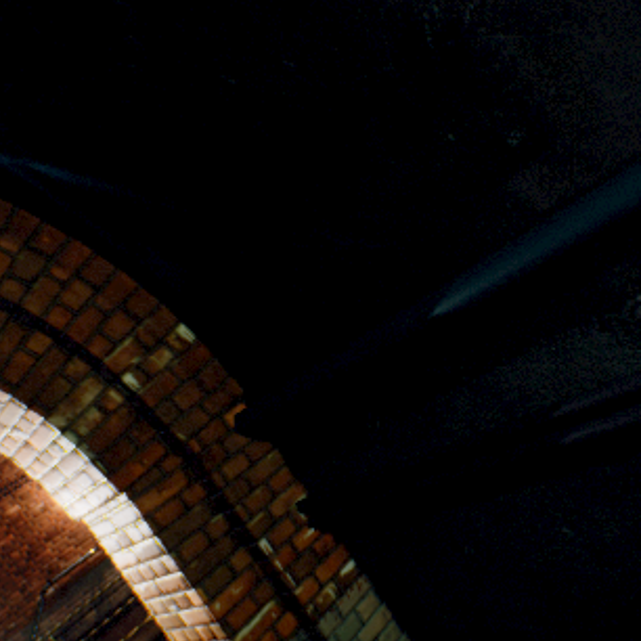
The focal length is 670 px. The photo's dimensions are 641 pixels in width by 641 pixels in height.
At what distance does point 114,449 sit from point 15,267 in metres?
0.86

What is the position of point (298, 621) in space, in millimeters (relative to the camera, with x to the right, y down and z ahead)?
(-82, 1425, 3161)

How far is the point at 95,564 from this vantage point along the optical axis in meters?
12.3

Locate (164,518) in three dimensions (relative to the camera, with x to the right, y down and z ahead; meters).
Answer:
(-0.66, 0.88, 3.06)

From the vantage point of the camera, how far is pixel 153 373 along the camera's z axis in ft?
10.2

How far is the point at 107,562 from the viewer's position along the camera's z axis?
12.4 m

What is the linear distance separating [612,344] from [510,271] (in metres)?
0.40

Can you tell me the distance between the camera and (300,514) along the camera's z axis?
3.23 m

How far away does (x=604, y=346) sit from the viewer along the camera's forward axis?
1953 mm

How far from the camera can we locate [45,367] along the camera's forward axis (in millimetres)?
3023

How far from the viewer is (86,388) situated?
3073 millimetres

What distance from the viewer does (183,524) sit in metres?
3.09

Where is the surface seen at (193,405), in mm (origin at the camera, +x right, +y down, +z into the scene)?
(-547, 393, 3143)

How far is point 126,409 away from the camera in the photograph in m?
3.12
